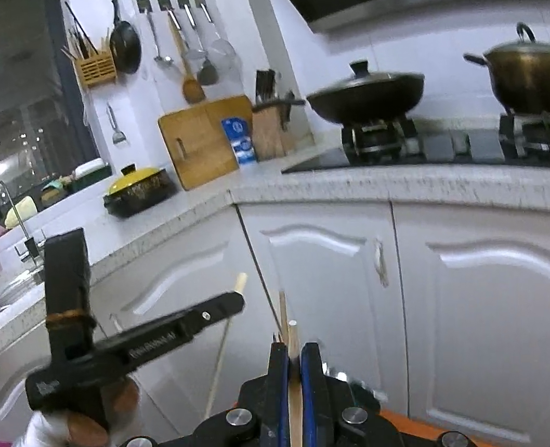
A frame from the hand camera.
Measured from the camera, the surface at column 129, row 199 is 971 millimetres away.
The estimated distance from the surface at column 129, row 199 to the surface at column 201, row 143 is 318 millimetres.
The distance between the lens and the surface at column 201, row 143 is 1096 millimetres.
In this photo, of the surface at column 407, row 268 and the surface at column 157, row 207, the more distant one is the surface at column 157, row 207.
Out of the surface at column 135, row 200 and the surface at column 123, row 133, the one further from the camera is the surface at column 123, row 133.
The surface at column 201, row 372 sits 811 millimetres from the camera.
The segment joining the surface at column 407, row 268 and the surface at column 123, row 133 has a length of 1127 millimetres.
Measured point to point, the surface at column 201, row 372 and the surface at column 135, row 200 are 581 millimetres apart.
